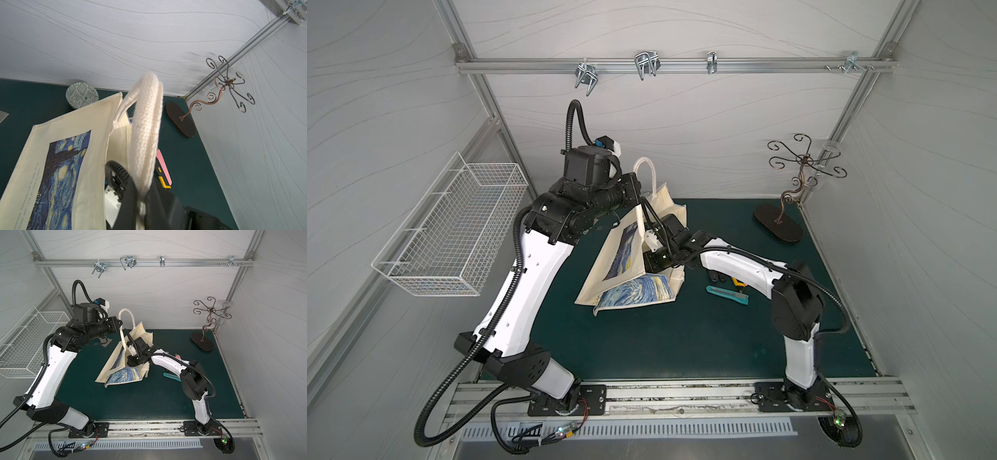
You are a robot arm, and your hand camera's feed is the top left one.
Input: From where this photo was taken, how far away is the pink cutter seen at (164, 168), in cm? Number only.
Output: 59.5
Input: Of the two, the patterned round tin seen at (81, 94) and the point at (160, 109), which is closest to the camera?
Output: point at (160, 109)
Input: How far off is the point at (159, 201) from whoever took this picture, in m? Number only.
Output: 0.073
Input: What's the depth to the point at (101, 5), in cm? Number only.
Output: 35.8
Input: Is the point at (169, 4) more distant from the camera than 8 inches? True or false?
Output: true
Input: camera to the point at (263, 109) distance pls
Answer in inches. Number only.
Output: 25.8
